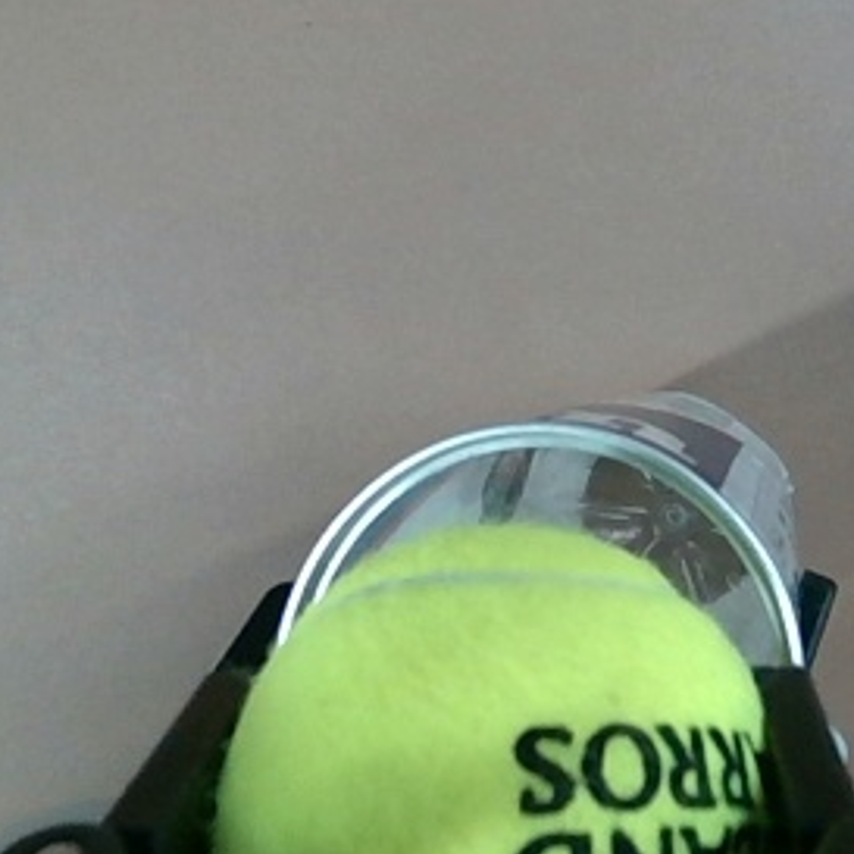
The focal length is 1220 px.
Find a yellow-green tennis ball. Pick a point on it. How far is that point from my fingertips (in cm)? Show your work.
Where the fingertips would meet: pixel (506, 718), depth ≈ 16.4 cm
Yellow-green tennis ball: pixel (492, 786), depth ≈ 11.3 cm
Ahead = object depth − fingertip depth = 11.3 − 16.4 = -5.1 cm
Right of the fingertips ≈ 0.2 cm
Down from the fingertips ≈ -1.2 cm
Distance = √(ahead² + right² + down²) = √((-5.1)² + 0.2² + (-1.2)²) = 5.2 cm
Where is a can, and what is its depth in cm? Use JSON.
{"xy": [658, 473], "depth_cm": 16.2}
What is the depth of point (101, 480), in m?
0.376
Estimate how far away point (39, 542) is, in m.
0.378
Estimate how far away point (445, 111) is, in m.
0.364
